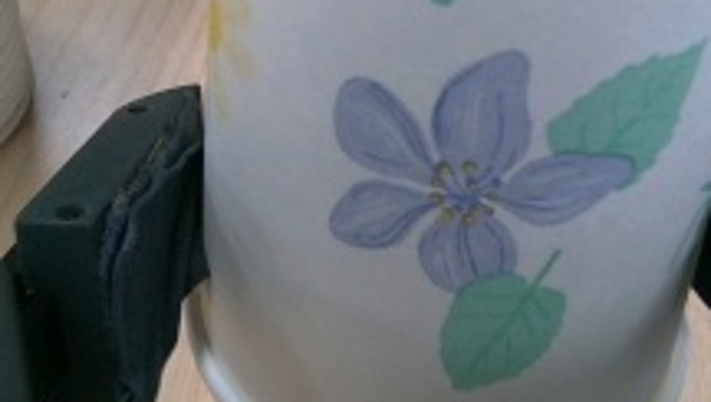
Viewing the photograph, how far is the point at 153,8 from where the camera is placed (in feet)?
0.769

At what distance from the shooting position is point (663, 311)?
83 mm

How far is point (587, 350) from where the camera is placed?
0.080m

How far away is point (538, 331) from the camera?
7.7cm

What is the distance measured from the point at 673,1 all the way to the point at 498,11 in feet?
0.051

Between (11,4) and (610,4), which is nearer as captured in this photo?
(610,4)

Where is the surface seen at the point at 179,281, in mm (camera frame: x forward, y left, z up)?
(89, 21, -10)

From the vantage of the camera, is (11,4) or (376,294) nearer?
(376,294)

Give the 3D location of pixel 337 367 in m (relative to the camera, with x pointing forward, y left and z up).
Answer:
(0.082, 0.002, -0.018)

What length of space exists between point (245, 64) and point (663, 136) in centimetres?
4.2

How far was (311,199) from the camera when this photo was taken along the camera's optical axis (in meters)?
0.074

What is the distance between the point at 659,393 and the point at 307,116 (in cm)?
5.9

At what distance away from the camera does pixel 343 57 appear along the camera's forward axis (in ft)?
0.213

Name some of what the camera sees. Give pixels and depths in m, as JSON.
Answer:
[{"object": "flowered paper cup", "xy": [462, 107], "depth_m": 0.065}]

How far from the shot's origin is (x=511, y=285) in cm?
7.4

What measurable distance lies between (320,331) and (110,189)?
0.089 ft

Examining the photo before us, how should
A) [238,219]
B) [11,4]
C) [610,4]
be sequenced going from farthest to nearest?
1. [11,4]
2. [238,219]
3. [610,4]

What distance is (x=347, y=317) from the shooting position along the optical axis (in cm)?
7.8
